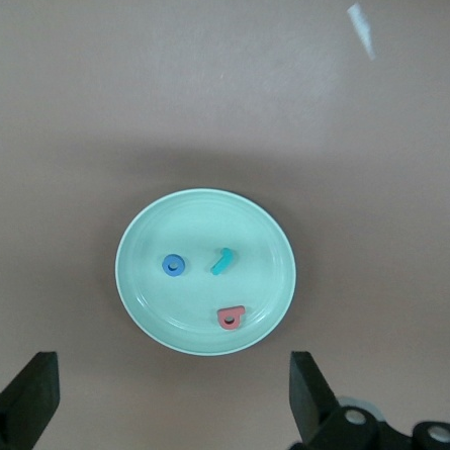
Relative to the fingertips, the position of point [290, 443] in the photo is lower.
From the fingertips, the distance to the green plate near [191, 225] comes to 0.278 metres.
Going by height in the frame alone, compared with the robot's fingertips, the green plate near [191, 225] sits higher.
